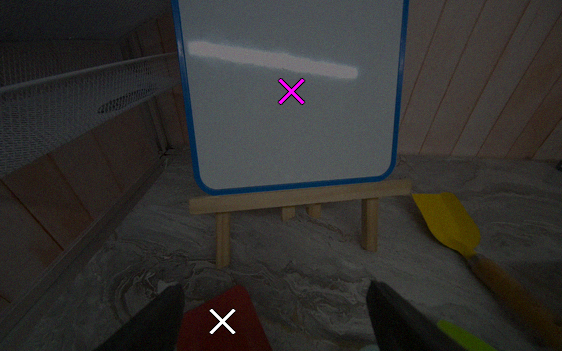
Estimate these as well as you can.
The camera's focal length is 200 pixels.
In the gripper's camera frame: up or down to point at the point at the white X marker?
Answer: down
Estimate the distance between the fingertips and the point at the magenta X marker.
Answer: about 14.1cm
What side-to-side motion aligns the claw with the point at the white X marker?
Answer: 4.8cm to the left
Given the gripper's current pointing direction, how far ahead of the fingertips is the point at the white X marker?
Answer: about 4.1cm
